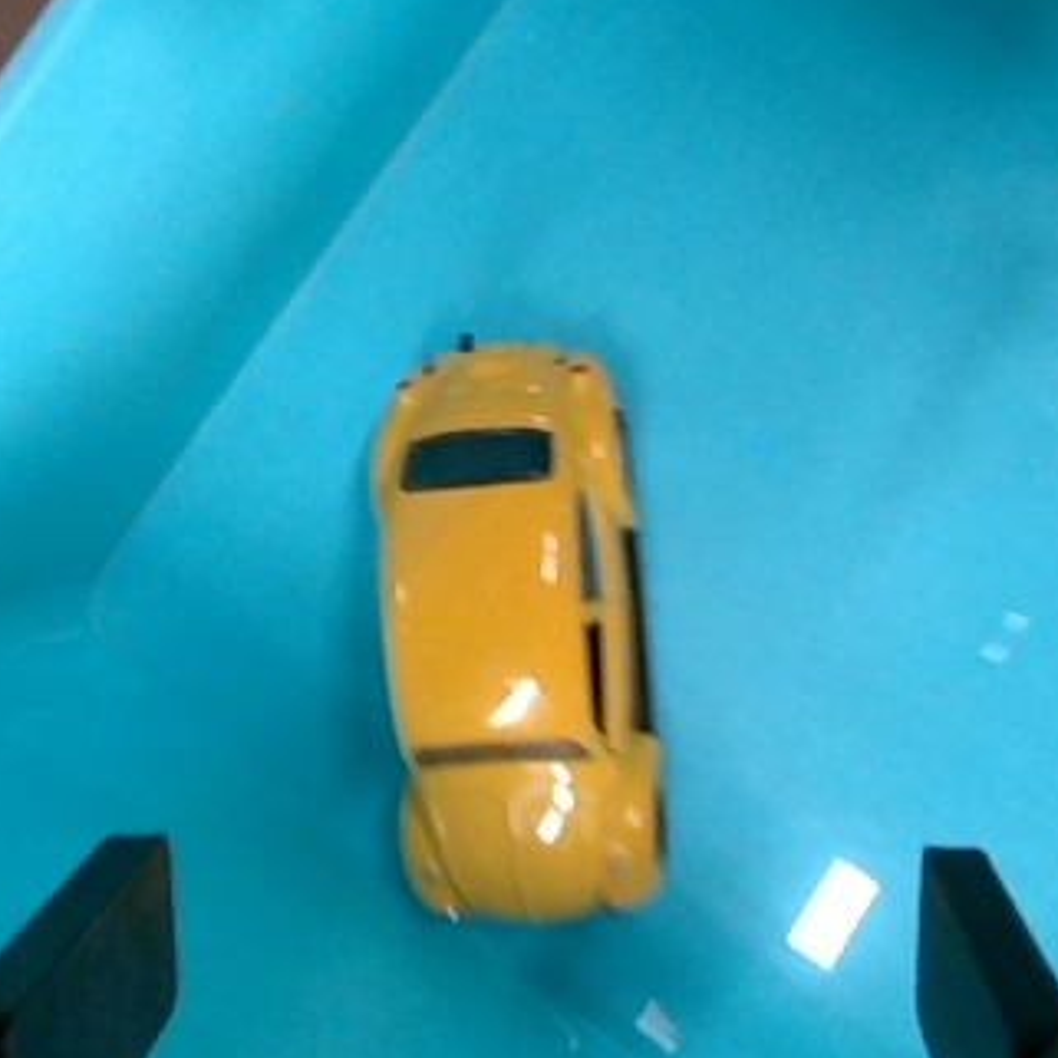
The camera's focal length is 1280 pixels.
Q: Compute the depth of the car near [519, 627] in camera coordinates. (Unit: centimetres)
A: 21.0 cm
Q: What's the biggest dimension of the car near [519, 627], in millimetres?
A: 101 mm
